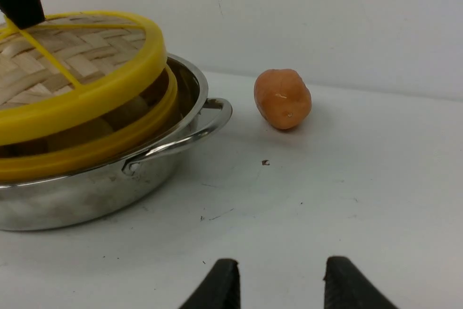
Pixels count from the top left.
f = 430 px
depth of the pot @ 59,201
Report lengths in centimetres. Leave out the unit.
29.5

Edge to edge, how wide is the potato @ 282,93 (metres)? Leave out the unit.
0.052

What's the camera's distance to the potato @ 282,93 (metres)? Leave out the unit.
0.409

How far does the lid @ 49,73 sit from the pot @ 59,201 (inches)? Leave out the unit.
3.5

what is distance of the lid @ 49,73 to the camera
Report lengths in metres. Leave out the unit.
0.299

